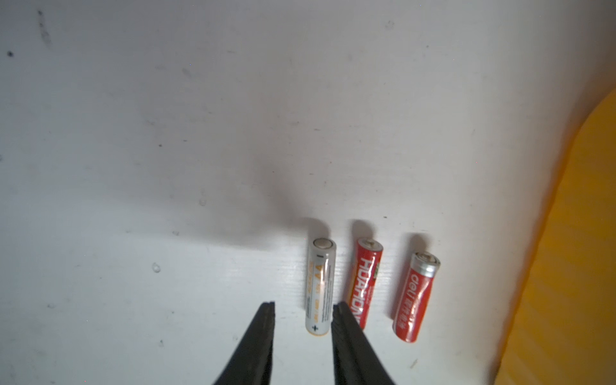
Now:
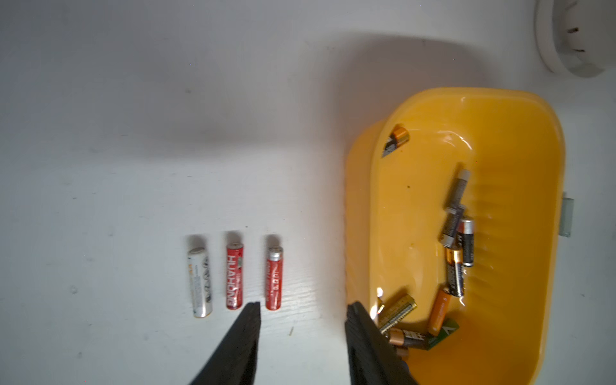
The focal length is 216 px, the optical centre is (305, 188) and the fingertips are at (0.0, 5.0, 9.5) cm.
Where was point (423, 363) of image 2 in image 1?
out of view
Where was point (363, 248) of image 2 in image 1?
out of view
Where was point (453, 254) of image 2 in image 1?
out of view
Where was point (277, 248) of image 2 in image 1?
[429, 256]
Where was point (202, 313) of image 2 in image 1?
[322, 330]
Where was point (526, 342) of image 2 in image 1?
out of view
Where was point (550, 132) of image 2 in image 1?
out of view
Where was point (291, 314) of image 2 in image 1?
[421, 345]
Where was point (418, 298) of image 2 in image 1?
out of view
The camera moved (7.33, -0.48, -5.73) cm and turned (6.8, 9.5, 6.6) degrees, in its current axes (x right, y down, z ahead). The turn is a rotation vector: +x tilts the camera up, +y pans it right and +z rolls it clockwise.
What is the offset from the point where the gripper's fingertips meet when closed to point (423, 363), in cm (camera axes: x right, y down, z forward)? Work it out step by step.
In image 1: out of view, so can't triangulate
Depth ≈ 21.5 cm
Right of the camera ≈ 11.8 cm
Down from the camera ≈ 16.3 cm
From the fingertips = (right, down, depth) − fingertips = (11.8, 16.3, 21.5) − (0.0, 5.0, 9.5) = (11.8, 11.3, 12.0) cm
Between the fingers? no
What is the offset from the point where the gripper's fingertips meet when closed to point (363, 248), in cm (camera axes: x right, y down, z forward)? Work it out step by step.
In image 1: out of view, so can't triangulate
Depth ≈ 14.4 cm
Right of the camera ≈ 3.9 cm
Down from the camera ≈ 3.7 cm
From the fingertips = (right, down, depth) − fingertips = (3.9, 3.7, 14.4) − (0.0, 5.0, 9.5) = (3.9, -1.3, 4.9) cm
Between the fingers? no
